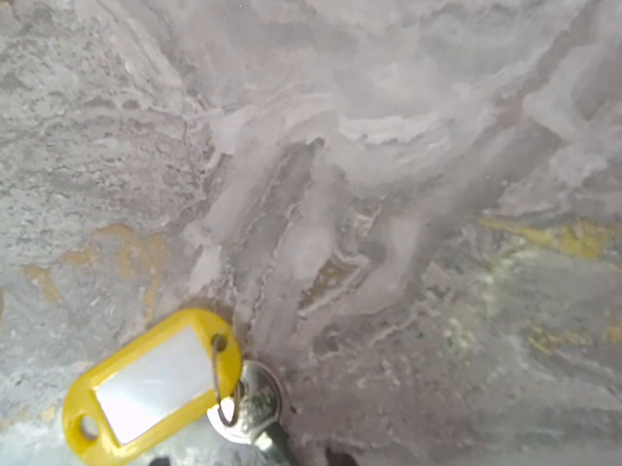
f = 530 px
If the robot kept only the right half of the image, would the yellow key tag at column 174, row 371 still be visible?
No
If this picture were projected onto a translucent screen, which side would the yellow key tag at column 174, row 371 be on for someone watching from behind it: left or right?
Right
